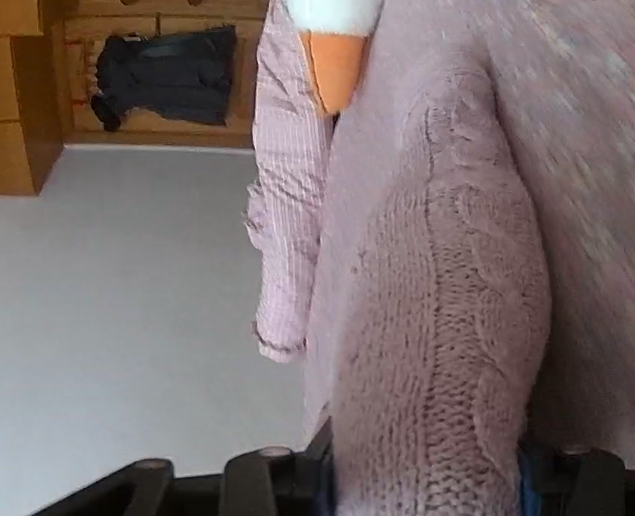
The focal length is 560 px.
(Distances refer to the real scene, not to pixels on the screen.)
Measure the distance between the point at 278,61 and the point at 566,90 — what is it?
2.867ft

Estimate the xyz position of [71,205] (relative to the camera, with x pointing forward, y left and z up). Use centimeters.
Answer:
(333.4, 156.6, 34.6)

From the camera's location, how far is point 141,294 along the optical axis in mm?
2868

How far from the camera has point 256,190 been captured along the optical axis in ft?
4.847

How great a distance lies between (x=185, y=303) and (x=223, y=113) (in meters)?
1.309

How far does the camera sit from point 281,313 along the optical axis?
3.752 feet

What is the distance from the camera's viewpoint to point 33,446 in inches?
84.60

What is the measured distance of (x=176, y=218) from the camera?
3.319 m

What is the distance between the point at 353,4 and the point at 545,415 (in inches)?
22.00

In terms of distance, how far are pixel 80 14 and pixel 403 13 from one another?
10.882ft

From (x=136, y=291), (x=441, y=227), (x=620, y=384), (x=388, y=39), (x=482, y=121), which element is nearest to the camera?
(x=620, y=384)

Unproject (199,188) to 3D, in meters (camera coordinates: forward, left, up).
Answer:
(3.538, 0.755, 0.442)

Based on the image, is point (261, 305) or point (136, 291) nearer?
point (261, 305)

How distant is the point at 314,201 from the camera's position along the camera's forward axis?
1.032 metres

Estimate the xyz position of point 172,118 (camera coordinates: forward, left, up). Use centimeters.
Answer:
(355.9, 96.9, 90.9)

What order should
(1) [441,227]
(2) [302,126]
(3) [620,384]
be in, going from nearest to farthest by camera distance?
1. (3) [620,384]
2. (1) [441,227]
3. (2) [302,126]

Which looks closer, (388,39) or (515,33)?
(515,33)

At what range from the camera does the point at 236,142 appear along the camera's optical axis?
3.820m

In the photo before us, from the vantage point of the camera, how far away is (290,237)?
105.9 centimetres

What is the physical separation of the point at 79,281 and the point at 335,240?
2469mm

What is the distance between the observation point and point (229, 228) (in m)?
3.296

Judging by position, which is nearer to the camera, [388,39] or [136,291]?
[388,39]

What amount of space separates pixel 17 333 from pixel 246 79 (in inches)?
80.01
